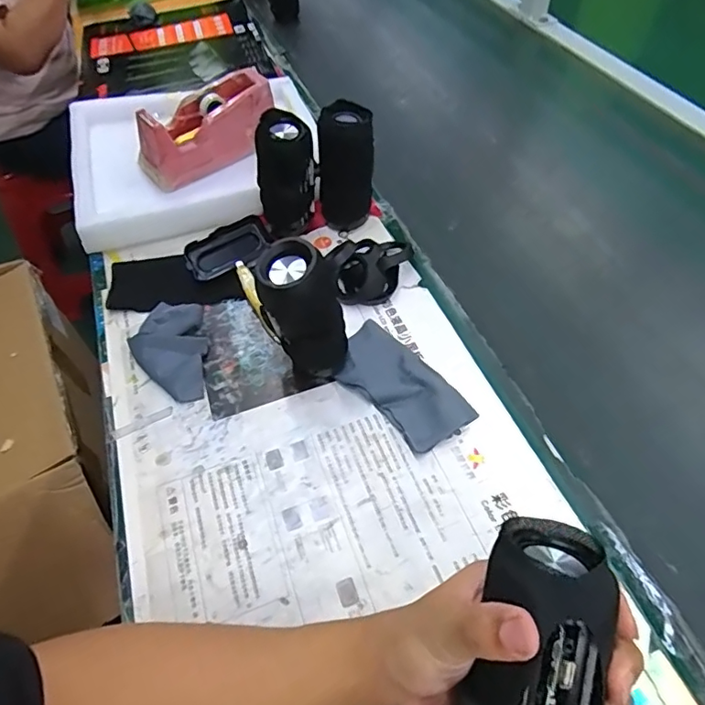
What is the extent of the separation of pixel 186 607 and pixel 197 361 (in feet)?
0.78

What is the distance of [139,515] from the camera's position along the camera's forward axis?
0.47 meters

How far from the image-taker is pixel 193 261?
632 millimetres

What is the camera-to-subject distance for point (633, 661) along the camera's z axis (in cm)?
28.4

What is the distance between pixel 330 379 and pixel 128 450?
0.695 feet

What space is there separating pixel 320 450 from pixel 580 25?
5.727 feet

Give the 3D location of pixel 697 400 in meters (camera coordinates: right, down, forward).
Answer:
(0.337, 0.046, 0.532)

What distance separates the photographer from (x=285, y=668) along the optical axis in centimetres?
34.3

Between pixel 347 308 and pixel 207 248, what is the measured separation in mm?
201

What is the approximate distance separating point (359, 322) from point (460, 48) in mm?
820

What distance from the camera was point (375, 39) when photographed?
102.5cm

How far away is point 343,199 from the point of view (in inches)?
26.08

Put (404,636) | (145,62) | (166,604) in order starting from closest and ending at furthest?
(404,636) → (166,604) → (145,62)

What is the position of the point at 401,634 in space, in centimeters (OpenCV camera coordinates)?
(2.9, 17.0, 32.6)

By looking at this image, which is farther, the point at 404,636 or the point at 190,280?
the point at 190,280

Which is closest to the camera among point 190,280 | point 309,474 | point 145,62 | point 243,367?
point 309,474

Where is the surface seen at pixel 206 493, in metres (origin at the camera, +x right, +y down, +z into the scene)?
(-0.135, 0.129, 0.482)

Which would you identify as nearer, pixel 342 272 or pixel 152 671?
pixel 152 671

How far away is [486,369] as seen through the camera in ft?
1.77

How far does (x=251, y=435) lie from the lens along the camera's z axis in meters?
0.52

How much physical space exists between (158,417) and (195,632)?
224mm

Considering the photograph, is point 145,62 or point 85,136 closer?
point 85,136

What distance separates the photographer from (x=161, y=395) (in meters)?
0.54
